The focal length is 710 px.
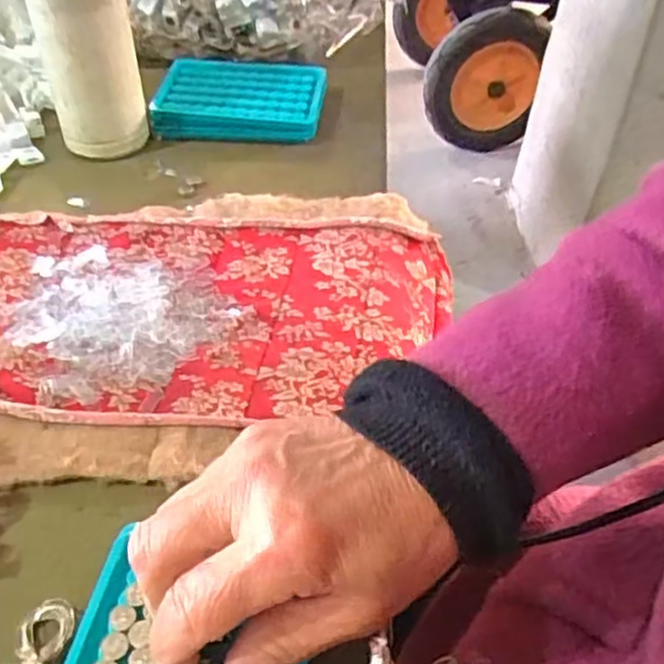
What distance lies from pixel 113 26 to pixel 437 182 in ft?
4.596

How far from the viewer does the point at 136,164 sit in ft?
1.816

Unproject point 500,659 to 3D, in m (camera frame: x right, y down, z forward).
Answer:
(0.090, 0.176, 0.375)

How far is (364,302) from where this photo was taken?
42.9 centimetres

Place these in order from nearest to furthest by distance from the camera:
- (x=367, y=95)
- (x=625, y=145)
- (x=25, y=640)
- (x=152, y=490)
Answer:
(x=25, y=640)
(x=152, y=490)
(x=367, y=95)
(x=625, y=145)

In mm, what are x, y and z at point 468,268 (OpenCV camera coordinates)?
(296, -136, 1630)

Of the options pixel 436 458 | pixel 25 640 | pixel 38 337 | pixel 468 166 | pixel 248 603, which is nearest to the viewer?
pixel 248 603

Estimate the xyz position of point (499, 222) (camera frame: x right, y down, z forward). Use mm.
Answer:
(380, -244, 1715)

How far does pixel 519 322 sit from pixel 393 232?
0.206m

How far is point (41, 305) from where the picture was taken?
422 mm

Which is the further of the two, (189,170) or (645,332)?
(189,170)

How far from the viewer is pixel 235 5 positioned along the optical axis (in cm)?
63.7

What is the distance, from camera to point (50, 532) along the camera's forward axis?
321 mm

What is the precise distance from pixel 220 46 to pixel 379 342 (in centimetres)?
39.3

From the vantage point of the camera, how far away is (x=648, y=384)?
287 mm

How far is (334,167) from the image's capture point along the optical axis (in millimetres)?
552

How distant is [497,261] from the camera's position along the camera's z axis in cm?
164.0

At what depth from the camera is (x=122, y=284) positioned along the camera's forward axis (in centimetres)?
43.3

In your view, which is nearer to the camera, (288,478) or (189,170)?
(288,478)

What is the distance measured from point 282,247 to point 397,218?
0.267 ft

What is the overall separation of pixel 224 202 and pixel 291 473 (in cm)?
29.2

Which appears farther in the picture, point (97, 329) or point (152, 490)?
point (97, 329)

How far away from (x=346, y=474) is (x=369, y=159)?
0.371m
